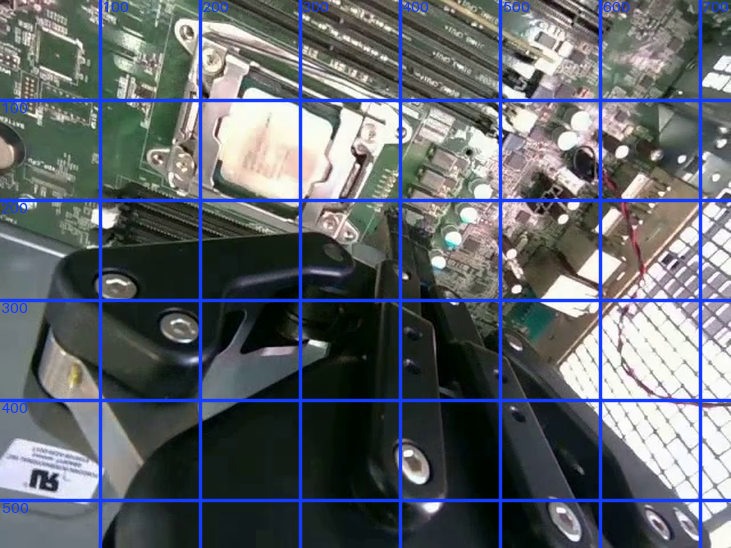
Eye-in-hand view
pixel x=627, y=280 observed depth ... 20 cm
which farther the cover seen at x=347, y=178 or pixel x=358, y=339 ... the cover seen at x=347, y=178
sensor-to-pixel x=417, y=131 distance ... 20 cm
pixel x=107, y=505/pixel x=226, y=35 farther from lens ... pixel x=226, y=35
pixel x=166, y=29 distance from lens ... 18 cm
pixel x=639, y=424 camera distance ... 17 cm
